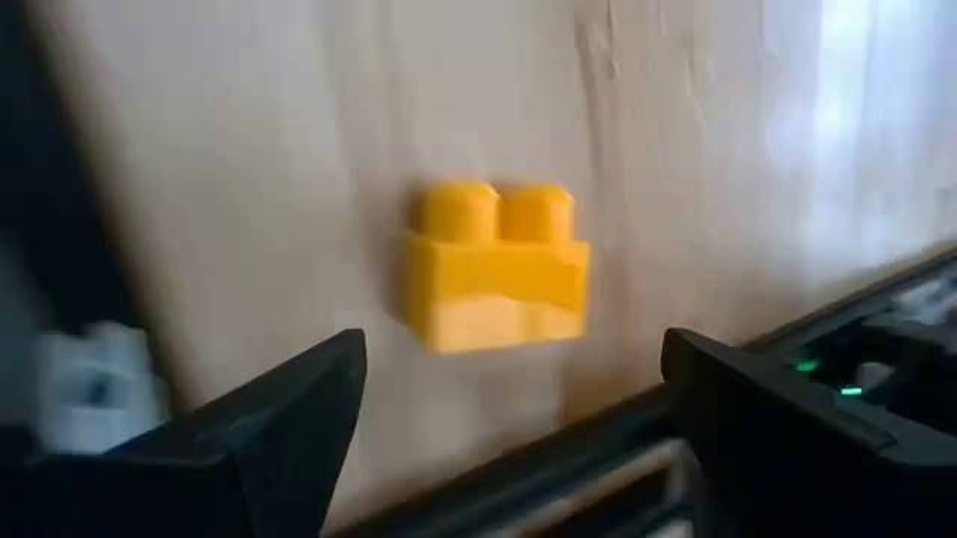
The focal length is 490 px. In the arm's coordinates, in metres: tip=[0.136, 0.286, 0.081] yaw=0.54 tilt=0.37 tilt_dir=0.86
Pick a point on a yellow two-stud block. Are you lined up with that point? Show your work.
Yellow two-stud block: at (497, 259)
Spot straight below the gripper: (439, 278)
Error right in the picture ≈ 0.021 m
Error up in the picture ≈ 0.006 m
Picture right, in the arm's axes = (cos(yaw), sin(yaw)) = (cos(0.54), sin(0.54)) = (0.858, 0.514)
Picture up, in the arm's axes = (-sin(yaw), cos(yaw)) = (-0.514, 0.858)
Move = error right * picture right + error up * picture up = 0.021 * (0.858, 0.514) + 0.006 * (-0.514, 0.858) = (0.015, 0.016) m
Target = tip + move = (0.136, 0.286) + (0.015, 0.016) = (0.151, 0.302) m
Distance to move = sqrt(0.015^2 + 0.016^2) = 0.022 m
Lined up (within 0.02 m)? 0.022 >= 0.02, so no
